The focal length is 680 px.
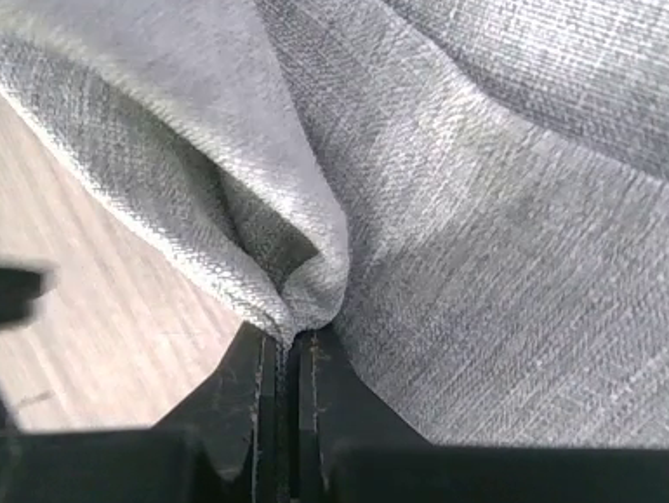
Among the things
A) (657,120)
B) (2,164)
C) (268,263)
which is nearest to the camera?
(657,120)

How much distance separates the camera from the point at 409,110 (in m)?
0.127

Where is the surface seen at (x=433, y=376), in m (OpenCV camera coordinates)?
(0.020, 0.025, 0.138)

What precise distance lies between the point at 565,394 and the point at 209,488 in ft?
0.330

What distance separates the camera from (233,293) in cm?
12.6

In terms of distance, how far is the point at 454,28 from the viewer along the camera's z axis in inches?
4.84

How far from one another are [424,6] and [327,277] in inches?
2.07

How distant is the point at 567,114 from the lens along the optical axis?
11.8 cm

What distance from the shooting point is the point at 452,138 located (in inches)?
4.90

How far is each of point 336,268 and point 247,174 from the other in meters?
0.024

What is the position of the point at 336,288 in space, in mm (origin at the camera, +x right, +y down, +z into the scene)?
(0, 7, 129)

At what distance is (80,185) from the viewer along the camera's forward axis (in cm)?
17.8

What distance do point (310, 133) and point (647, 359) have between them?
7.5cm

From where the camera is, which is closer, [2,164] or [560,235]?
[560,235]

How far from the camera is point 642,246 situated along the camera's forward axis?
116mm

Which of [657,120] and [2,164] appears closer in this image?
[657,120]

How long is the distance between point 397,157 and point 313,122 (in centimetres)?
1.9

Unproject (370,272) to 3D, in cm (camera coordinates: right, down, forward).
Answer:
(0.7, 0.4, 13.8)

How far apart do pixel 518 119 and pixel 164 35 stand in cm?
6.4

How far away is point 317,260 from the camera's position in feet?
0.423

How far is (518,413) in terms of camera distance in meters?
0.132

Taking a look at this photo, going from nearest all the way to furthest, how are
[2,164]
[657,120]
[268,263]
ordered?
[657,120] < [268,263] < [2,164]

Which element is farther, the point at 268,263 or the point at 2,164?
the point at 2,164
